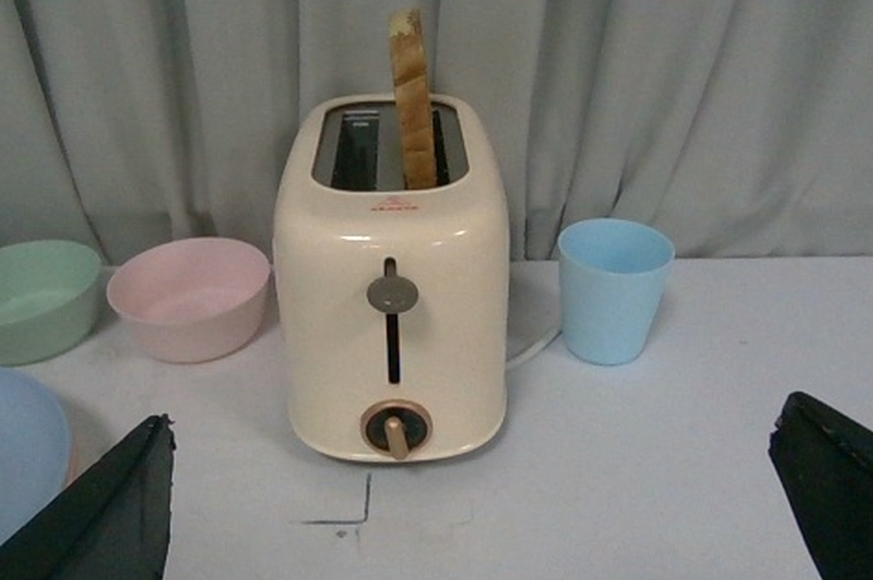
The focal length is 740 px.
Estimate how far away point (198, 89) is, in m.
0.53
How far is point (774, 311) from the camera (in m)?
0.56
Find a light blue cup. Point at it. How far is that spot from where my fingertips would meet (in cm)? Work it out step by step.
Where the fingertips would meet: at (442, 419), depth ≈ 10.0 cm
Light blue cup: at (594, 290), depth ≈ 47.6 cm
Forward = object depth - fingertip depth = 47.6 - 10.0 = 37.6 cm
Right of the fingertips ≈ 12.8 cm
Down from the fingertips ≈ 0.1 cm
Total distance = √(forward² + right² + down²) = √(37.6² + 12.8² + 0.1²) = 39.7 cm
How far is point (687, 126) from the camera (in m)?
0.54
